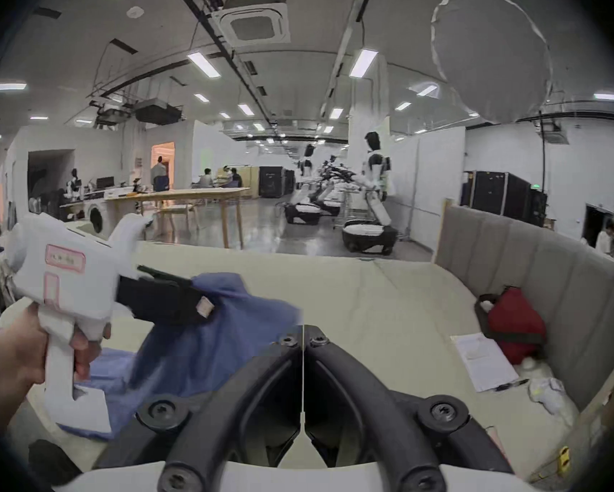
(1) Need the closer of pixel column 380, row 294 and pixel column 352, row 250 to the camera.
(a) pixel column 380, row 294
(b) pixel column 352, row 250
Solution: (a) pixel column 380, row 294
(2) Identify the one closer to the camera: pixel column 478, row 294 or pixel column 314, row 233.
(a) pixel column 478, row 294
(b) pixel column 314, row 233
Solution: (a) pixel column 478, row 294
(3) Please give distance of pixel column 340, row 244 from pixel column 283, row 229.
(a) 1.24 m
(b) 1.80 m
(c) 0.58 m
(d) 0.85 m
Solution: (a) 1.24 m
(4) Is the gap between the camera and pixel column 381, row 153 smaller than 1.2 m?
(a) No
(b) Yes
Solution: (a) No
